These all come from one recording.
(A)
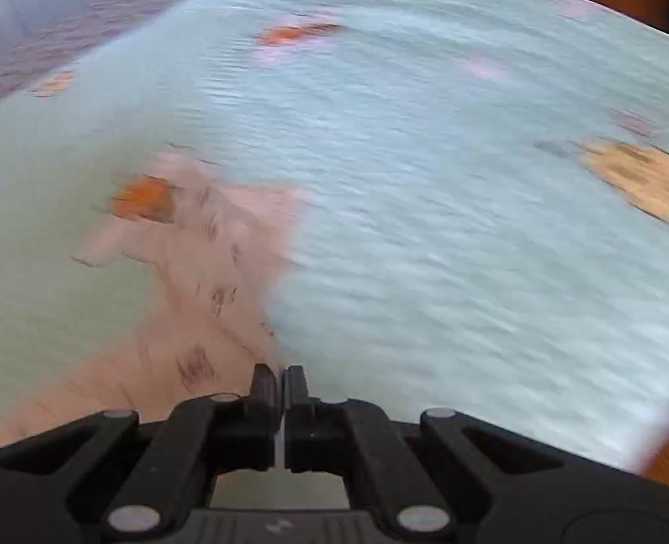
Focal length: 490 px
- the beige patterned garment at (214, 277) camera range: 293 millimeters
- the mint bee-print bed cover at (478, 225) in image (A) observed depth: 281 millimeters
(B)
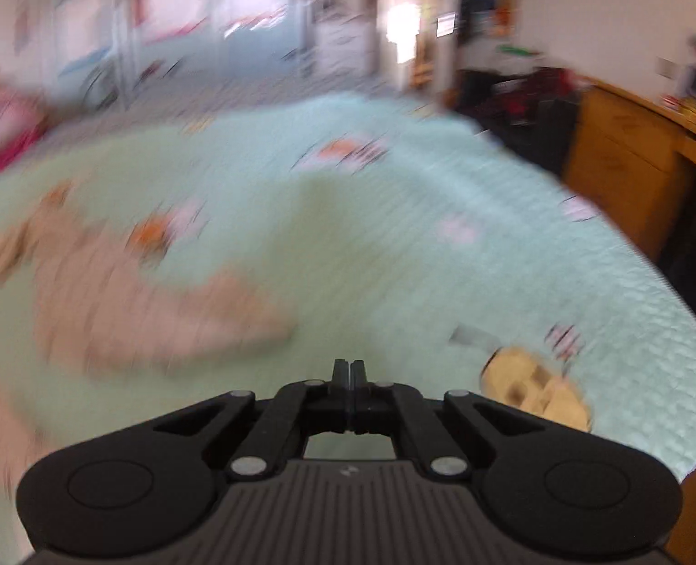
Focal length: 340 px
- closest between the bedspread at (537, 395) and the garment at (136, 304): the bedspread
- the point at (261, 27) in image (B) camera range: 1731 millimeters
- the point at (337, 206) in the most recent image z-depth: 368 millimeters
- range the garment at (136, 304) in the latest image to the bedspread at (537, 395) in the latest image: 309 millimeters
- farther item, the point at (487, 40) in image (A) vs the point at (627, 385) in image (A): the point at (487, 40) in image (A)
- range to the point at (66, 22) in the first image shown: 1070 millimeters
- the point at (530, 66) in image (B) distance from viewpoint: 1397 millimeters
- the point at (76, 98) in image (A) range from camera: 587 millimeters
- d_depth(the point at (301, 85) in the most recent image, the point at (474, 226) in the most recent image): 812 millimeters
